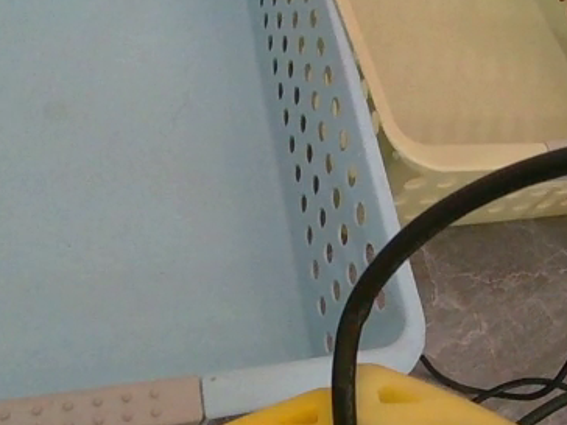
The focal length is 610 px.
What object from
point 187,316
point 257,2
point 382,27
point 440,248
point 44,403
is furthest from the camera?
point 382,27

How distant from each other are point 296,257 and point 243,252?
22 mm

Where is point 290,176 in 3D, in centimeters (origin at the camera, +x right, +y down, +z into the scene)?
(0.3, -1.6, 27.1)

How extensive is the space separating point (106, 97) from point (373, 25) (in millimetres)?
156

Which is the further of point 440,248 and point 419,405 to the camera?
point 440,248

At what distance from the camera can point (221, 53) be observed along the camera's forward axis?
31.2 cm

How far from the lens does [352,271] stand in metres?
0.21

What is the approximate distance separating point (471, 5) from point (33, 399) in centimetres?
34.0

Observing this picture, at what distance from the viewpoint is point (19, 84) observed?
0.28 metres

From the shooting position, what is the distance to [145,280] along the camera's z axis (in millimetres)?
248

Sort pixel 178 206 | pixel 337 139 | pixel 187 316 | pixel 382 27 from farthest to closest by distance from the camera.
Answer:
pixel 382 27 > pixel 178 206 > pixel 187 316 > pixel 337 139

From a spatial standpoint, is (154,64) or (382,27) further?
(382,27)

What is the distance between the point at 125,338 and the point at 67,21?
0.521 feet

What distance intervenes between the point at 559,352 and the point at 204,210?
6.90 inches

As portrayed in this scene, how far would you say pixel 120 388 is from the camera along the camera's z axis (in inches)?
5.94

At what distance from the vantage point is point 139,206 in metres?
0.26

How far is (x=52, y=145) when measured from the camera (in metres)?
0.27

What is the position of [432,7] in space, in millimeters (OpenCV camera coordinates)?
(92, -128, 367)

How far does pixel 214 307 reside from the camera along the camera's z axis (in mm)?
249

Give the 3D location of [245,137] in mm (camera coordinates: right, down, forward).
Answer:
(-18, -36, 290)

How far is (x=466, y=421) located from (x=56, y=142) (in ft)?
0.77

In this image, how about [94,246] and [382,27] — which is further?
[382,27]

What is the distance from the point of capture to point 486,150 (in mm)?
211
